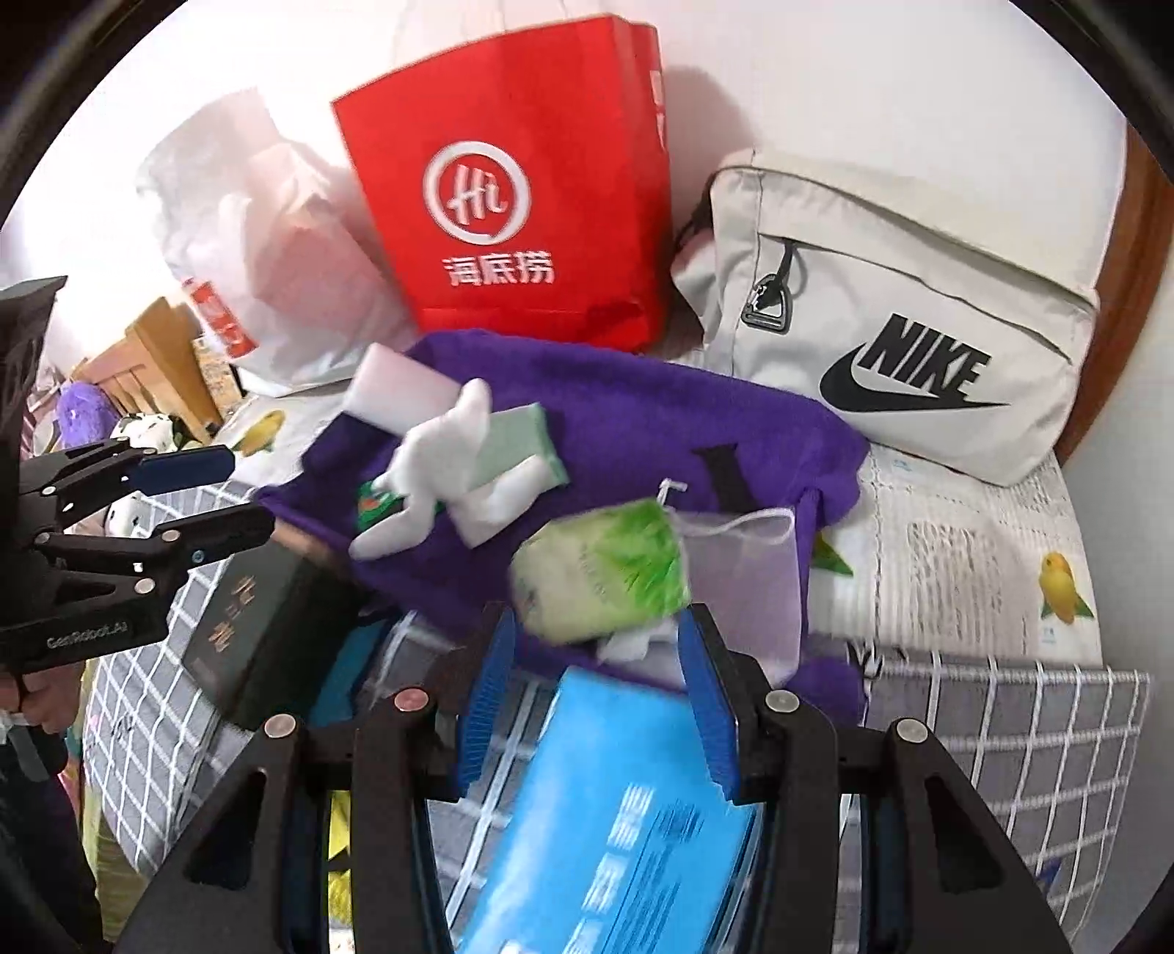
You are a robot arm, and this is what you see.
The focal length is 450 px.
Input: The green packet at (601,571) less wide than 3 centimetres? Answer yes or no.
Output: No
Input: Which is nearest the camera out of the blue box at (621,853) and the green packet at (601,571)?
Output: The blue box
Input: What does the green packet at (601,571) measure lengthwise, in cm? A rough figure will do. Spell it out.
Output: Eight centimetres
